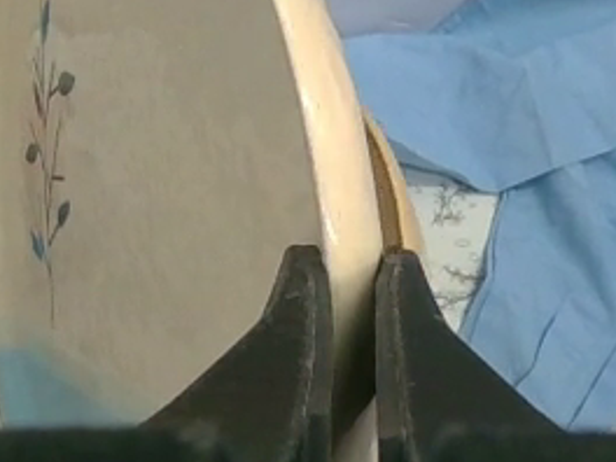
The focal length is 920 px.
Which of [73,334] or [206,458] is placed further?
[73,334]

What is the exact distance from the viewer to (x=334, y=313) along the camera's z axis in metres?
0.122

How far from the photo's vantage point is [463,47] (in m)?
0.615

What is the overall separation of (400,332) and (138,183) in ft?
0.392

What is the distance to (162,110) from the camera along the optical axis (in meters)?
0.199

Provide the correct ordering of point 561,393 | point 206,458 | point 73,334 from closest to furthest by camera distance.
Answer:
point 206,458, point 73,334, point 561,393

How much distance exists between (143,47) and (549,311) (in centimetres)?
41.1

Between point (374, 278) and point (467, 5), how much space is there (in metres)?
0.530

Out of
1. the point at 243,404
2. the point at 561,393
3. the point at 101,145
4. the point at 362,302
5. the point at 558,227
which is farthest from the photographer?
the point at 558,227

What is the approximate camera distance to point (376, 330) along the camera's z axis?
11.3 cm

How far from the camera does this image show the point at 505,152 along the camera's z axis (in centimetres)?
59.0

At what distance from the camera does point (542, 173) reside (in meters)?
0.586

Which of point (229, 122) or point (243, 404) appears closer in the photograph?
point (243, 404)

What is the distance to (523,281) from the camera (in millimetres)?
561

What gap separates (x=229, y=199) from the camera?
181 mm

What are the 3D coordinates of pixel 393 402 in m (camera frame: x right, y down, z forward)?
(0.008, 0.016, 0.087)

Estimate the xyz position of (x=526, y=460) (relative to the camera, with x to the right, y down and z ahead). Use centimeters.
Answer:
(0.8, 0.8, 3.4)

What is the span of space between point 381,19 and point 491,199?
5.66 inches

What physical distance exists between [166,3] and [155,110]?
24mm

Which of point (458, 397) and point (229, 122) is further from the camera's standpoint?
point (229, 122)

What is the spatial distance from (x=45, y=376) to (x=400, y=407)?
0.198 m

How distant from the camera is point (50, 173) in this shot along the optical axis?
0.829ft

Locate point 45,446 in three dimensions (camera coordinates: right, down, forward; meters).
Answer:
(-0.010, 0.008, 0.036)
